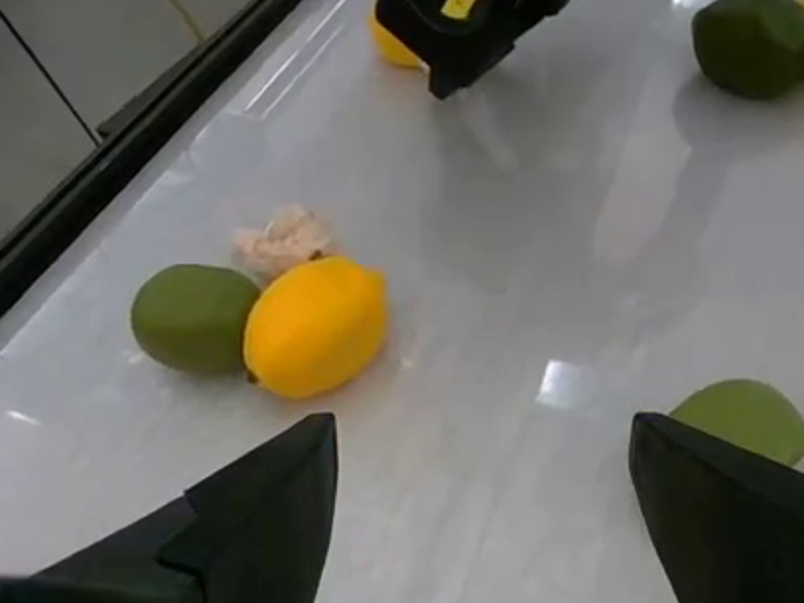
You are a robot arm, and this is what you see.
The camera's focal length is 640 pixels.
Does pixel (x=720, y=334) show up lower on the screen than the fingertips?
No.
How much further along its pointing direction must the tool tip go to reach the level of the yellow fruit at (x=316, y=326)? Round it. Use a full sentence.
Along where the gripper points, the separation between its tips and the yellow fruit at (x=316, y=326) is 6 in.
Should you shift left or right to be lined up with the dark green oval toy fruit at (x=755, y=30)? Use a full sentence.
Aligning the TCP with the dark green oval toy fruit at (x=755, y=30) requires a shift to the right.
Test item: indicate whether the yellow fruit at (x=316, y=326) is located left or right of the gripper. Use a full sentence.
The lateral correction needed for the yellow fruit at (x=316, y=326) is to the left.
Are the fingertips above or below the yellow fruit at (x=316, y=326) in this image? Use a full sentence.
In the image, the fingertips are below the yellow fruit at (x=316, y=326).
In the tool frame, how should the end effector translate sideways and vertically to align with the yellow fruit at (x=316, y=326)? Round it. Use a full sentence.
Aligning the claw with the yellow fruit at (x=316, y=326) in the end effector's frame takes 2 in left and 1 in down.
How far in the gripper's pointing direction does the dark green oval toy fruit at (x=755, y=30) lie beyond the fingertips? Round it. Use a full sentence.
Only counting the approach direction, the dark green oval toy fruit at (x=755, y=30) is forward of the fingertip plane by 12 in.
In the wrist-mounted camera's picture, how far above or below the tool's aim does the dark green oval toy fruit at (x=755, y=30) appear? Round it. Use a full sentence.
In the gripper's frame, the dark green oval toy fruit at (x=755, y=30) sits relative to its pointing line, up or down, at 4 in up.
